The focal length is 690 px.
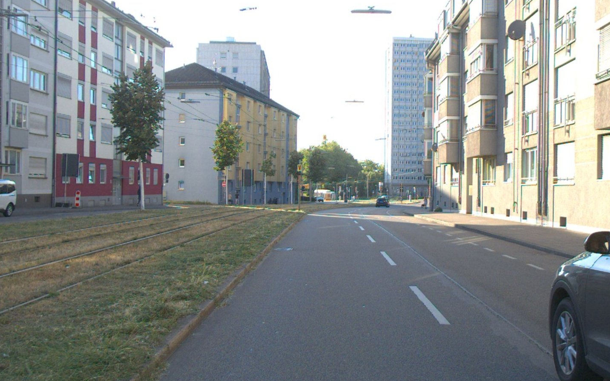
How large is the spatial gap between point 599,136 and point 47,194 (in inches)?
1519

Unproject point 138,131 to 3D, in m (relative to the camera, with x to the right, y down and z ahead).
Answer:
(-9.17, -3.15, 38.81)

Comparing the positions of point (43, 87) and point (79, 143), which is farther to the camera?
point (79, 143)

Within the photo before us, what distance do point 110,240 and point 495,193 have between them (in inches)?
852

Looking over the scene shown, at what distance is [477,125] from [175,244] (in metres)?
21.6

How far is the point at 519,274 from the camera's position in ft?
41.5

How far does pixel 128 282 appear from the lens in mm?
10841

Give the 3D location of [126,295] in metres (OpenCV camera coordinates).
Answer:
(-2.35, 1.33, 9.35)

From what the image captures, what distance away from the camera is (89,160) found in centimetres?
5518

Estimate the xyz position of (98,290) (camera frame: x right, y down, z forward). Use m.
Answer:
(-2.93, 1.36, 10.07)

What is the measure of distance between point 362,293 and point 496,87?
88.0 feet

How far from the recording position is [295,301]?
31.0ft

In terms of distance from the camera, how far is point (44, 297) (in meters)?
9.39

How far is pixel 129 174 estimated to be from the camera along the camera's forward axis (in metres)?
63.5

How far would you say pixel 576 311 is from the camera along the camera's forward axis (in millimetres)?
5053

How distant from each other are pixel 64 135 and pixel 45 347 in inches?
1872

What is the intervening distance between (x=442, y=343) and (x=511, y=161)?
26.6m

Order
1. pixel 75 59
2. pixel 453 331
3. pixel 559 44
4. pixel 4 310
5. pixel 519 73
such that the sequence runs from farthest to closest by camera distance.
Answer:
pixel 75 59 > pixel 519 73 > pixel 559 44 > pixel 4 310 > pixel 453 331

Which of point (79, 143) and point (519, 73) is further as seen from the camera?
point (79, 143)

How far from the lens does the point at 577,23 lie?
76.4 feet

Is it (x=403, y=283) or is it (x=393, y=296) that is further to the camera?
(x=403, y=283)

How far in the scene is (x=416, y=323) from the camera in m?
7.90

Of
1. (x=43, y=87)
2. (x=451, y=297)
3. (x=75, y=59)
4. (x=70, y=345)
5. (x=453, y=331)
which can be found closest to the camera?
(x=70, y=345)
